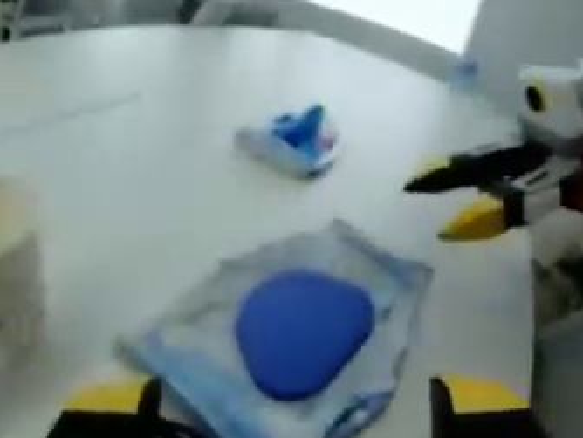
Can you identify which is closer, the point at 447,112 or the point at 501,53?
the point at 447,112

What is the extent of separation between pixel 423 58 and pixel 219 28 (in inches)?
58.92

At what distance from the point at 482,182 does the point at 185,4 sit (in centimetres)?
263.9

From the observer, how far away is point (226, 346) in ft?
0.645

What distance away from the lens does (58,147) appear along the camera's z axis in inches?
13.17

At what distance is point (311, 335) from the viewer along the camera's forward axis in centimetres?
21.7

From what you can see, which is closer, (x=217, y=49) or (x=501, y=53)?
(x=217, y=49)

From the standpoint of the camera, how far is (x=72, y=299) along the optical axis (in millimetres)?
199

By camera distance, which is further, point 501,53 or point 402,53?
point 402,53

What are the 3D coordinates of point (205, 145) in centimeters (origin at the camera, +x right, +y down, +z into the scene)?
(-9.9, -8.4, 41.3)

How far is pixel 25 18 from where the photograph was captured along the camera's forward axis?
1717mm

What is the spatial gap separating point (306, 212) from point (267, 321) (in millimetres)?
153

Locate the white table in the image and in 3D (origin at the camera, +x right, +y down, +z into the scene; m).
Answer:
(68, 112), at (-0.288, -0.139, 0.405)

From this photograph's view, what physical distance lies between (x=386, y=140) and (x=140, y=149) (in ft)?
1.321

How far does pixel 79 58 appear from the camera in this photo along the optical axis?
24.27 inches

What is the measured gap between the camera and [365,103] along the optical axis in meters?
0.786

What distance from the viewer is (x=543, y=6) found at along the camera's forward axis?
1.594 meters

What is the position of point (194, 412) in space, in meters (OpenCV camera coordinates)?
(-0.044, 0.088, 0.148)
